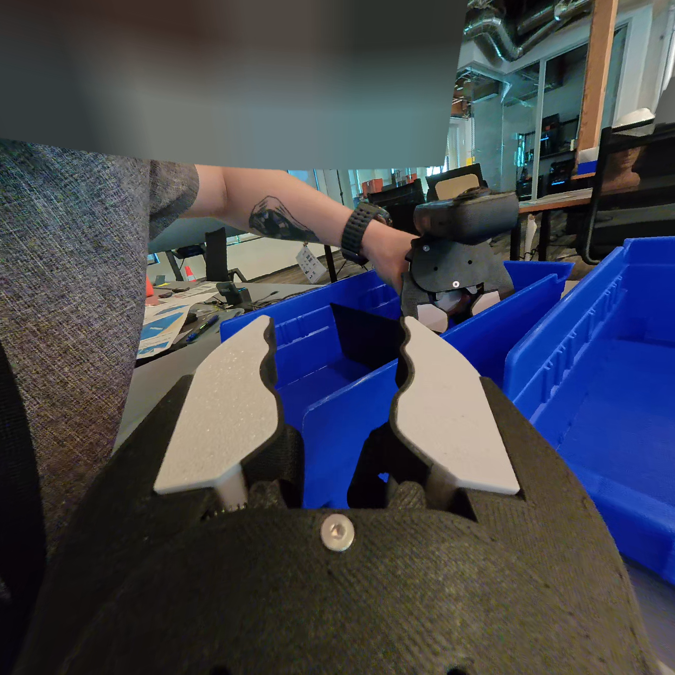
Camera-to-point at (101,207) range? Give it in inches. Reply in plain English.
Seen from the camera, the point at (101,207) lies at a depth of 7.6 inches.
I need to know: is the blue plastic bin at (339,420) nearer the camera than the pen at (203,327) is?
Yes
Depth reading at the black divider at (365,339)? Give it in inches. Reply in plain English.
The image puts the black divider at (365,339) at a depth of 12.8 inches.
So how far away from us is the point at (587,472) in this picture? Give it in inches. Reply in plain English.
In camera coordinates, the point at (587,472) has a depth of 5.3 inches.
